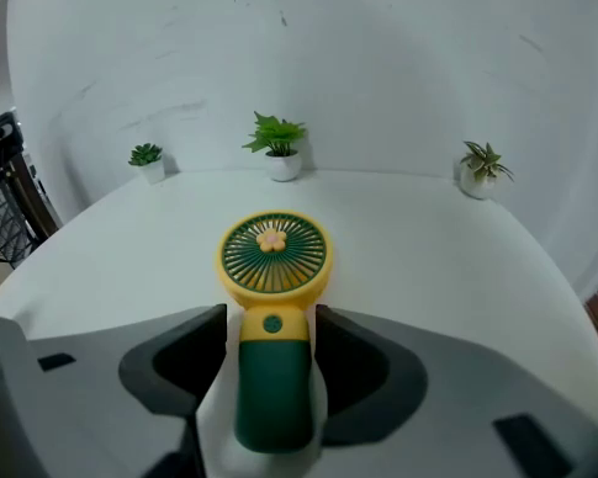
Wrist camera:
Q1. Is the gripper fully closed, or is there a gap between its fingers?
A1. The gripper is partly open, with a gap between its two fingers.

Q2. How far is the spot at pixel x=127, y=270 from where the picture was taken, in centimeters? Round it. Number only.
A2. 15

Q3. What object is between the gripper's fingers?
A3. A yellow and green handheld fan is between the gripper's fingers.

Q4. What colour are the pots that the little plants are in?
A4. The pots are white.

